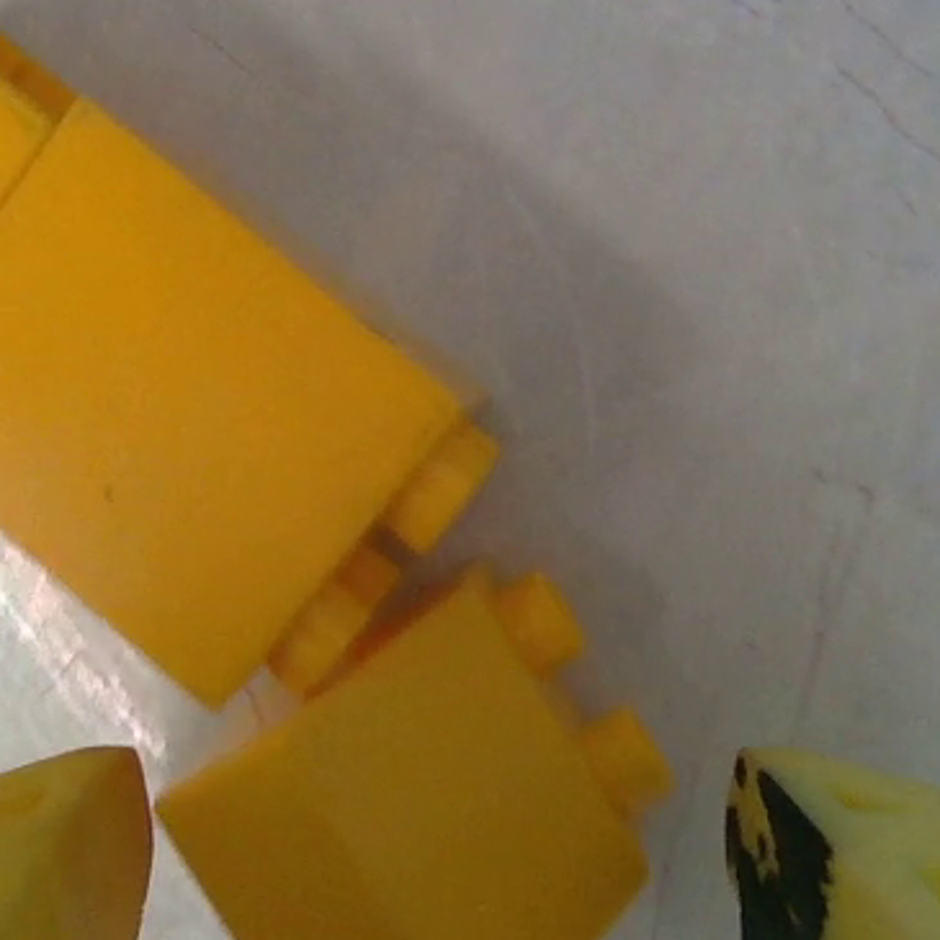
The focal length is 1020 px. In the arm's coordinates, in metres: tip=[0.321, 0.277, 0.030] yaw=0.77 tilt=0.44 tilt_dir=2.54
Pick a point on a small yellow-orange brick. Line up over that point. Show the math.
Small yellow-orange brick: pixel (379, 894)
Spot straight below the gripper: (436, 802)
Gap right in the picture ≈ -0.003 m
Gap up in the picture ≈ -0.001 m
Picture right, in the arm's axes = (cos(yaw), sin(yaw)) = (cos(0.77), sin(0.77)) = (0.718, 0.696)
Picture up, in the arm's axes = (-sin(yaw), cos(yaw)) = (-0.696, 0.718)
Move = gap right × picture right + gap up × picture up = -0.003 × (0.718, 0.696) + (-0.001) × (-0.696, 0.718) = (-0.001, -0.003) m
Goal = tip + move = (0.321, 0.277) + (-0.001, -0.003) = (0.320, 0.274) m
Length of the move = √((-0.001)² + (-0.003)²) = 0.003 m
Lined up already (within 0.02 m)? 0.003 < 0.02, so yes
